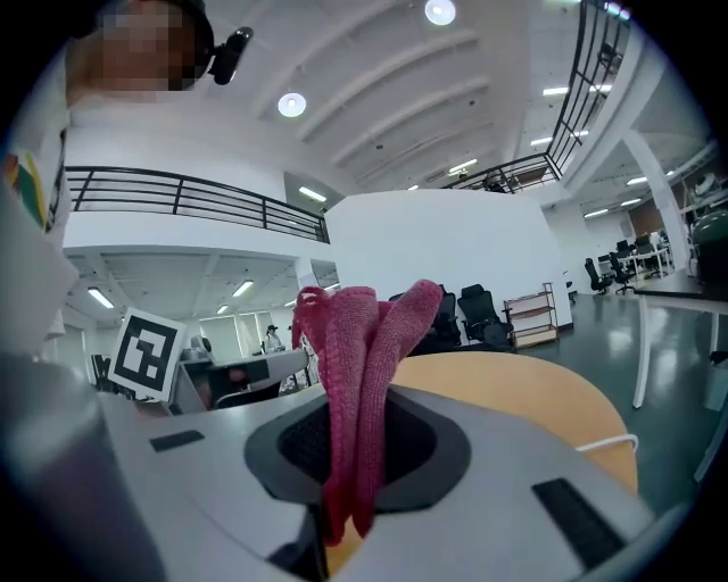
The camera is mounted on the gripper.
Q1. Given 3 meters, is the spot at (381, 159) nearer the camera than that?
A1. No

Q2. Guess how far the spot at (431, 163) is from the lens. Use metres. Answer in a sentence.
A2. It's roughly 5.72 meters from the lens.

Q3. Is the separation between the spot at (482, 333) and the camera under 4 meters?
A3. Yes

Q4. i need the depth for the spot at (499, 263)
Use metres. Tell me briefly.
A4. Roughly 2.22 meters from the viewpoint.

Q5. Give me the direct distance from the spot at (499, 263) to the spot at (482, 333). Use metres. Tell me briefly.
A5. Approximately 1.28 meters.

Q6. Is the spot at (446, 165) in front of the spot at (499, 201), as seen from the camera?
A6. No

